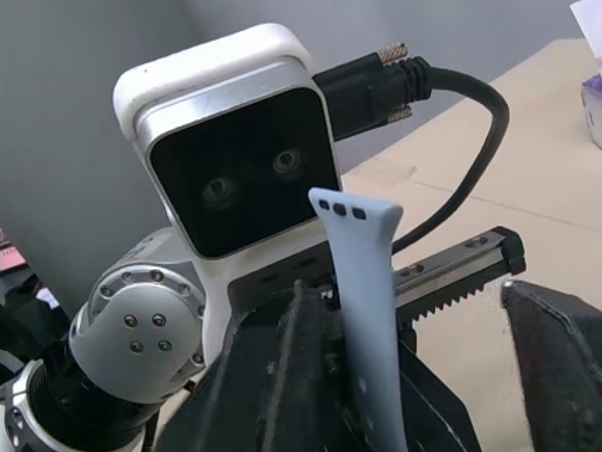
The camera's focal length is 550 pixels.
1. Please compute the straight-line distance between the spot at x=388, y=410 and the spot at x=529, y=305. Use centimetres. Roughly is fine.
around 3 centimetres
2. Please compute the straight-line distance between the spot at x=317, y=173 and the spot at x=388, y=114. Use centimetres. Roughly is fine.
around 3 centimetres
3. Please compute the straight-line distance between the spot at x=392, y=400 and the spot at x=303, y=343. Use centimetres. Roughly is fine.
around 2 centimetres
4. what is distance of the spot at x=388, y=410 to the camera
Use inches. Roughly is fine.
around 3 inches
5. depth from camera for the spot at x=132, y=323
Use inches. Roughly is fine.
around 8 inches
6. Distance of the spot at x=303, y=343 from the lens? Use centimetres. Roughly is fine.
around 7 centimetres
